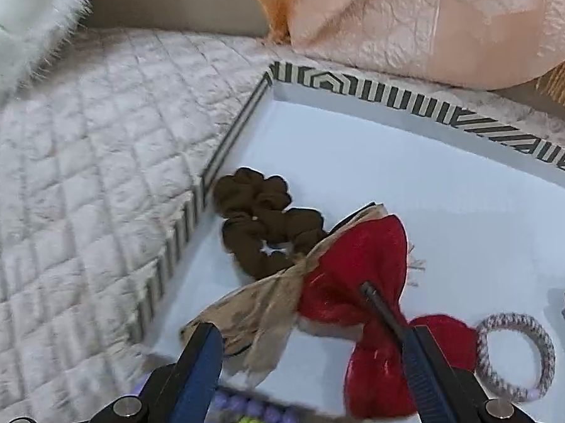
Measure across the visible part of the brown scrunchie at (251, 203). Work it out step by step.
Physical size ≈ 4.8 cm
Opposite edges: (225, 246), (289, 195)
Size in the image = √((289 - 225)² + (246 - 195)²) = 82 px
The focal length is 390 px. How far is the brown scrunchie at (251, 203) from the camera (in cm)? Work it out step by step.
Distance = focal length × physical size / size in the image = 390 × 4.8 / 82 = 22.8 cm
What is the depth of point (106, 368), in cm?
18.4
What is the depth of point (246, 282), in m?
0.216
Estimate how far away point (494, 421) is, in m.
0.070
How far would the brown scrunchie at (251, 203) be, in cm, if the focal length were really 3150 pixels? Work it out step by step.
Distance = focal length × physical size / size in the image = 3150 × 4.8 / 82 = 184.4 cm
